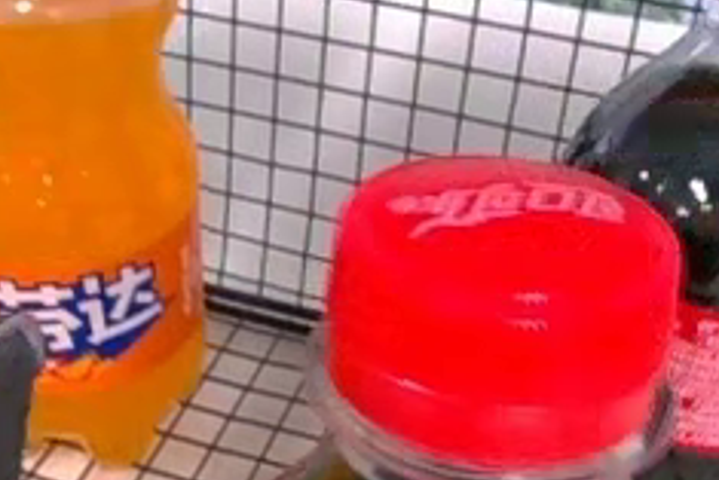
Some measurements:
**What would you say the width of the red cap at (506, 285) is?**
roughly 2.8 cm

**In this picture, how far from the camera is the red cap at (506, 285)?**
roughly 9.3 cm

